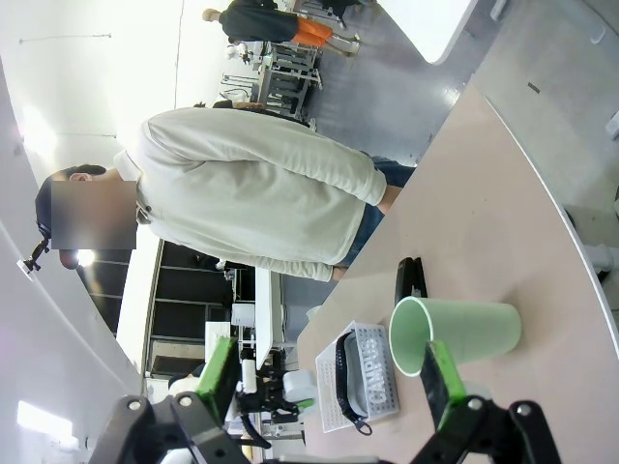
Operator: i need the depth for the point at (267, 92)
Robot: Measured from the camera, the point at (267, 92) is 4.62 metres away.
Operator: i need the depth for the point at (486, 254)
Robot: Measured from the camera, the point at (486, 254) is 0.46 metres away.
Operator: i need the depth for the point at (146, 93)
Robot: Measured from the camera, the point at (146, 93) is 4.24 metres away.
Operator: i need the depth for the point at (532, 45)
Robot: Measured from the camera, the point at (532, 45) is 1.16 metres away.
Operator: i need the depth for the point at (252, 33)
Robot: Measured from the camera, the point at (252, 33) is 3.22 metres away.
